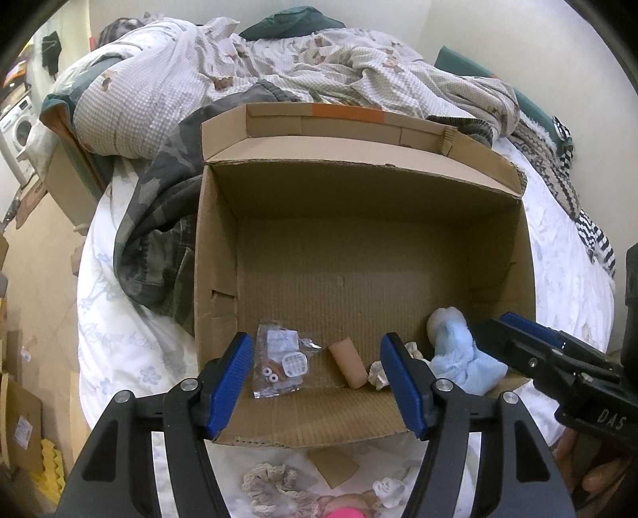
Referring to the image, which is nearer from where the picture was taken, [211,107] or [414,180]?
[414,180]

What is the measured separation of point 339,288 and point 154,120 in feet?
1.17

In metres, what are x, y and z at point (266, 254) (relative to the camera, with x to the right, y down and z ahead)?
(-0.049, -0.016, 0.241)

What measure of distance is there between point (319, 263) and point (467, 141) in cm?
26.0

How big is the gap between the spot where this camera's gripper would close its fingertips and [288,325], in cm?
10.5

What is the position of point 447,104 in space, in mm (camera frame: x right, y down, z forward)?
(384, -489, 519)

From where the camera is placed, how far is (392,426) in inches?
5.58

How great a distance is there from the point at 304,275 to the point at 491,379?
0.20 m

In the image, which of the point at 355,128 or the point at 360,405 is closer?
the point at 360,405

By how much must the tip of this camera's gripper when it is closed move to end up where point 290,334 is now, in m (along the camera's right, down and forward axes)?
(-0.025, 0.025, 0.096)

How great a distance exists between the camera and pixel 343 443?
12.8 cm

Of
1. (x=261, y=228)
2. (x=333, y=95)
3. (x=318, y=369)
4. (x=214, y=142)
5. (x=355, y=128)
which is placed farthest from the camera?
(x=333, y=95)

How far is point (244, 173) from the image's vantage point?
0.15 meters

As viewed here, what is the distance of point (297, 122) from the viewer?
27.7 centimetres

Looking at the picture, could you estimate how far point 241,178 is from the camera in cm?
16.1

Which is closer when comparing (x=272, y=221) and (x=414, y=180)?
(x=414, y=180)

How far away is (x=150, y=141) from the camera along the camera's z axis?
26.7cm

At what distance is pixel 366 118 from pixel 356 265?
0.674ft

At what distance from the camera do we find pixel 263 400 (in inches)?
7.68

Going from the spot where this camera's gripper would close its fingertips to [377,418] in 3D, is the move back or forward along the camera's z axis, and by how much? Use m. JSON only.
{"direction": "forward", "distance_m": 0.025}

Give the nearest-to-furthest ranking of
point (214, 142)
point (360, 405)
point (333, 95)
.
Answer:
point (214, 142), point (360, 405), point (333, 95)

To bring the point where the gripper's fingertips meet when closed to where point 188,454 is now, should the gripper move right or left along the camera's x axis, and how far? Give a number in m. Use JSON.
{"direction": "left", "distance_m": 0.033}

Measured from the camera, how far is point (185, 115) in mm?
285

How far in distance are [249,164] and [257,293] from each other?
12.8cm

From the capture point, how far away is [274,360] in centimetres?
21.5

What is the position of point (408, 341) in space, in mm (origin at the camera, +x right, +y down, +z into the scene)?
(98, 75, 241)

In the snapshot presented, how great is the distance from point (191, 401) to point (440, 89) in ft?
3.02
